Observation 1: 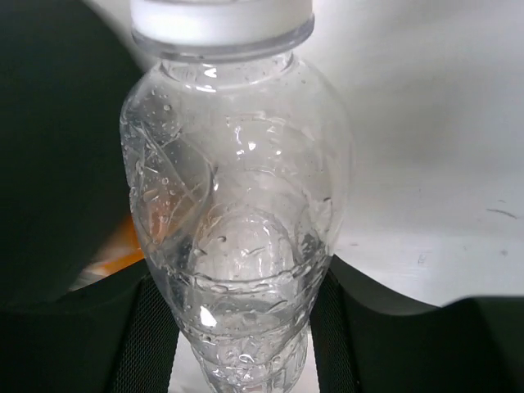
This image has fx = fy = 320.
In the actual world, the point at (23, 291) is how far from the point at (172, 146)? 4.1 in
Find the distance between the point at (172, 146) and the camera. 7.5 in
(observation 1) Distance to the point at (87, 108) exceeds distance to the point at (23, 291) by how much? 1.1 in
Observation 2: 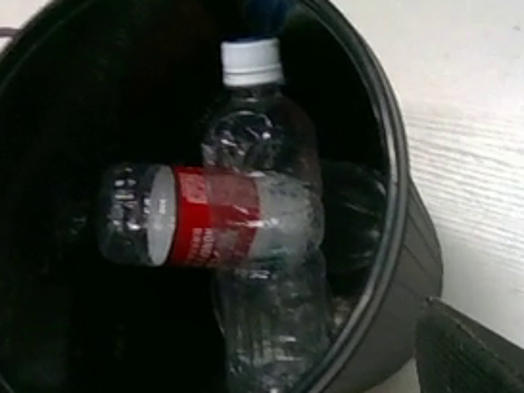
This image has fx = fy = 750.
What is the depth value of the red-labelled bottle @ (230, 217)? 17.1 in
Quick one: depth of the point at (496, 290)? 20.6 in
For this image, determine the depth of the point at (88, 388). 15.4 in
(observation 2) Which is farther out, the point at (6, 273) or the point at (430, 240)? The point at (430, 240)
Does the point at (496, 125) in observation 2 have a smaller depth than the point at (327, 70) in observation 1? No
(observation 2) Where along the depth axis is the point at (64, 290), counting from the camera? 17.0 in
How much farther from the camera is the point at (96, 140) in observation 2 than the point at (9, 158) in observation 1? 12.1 in
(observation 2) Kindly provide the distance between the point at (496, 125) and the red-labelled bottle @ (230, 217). 9.0 in
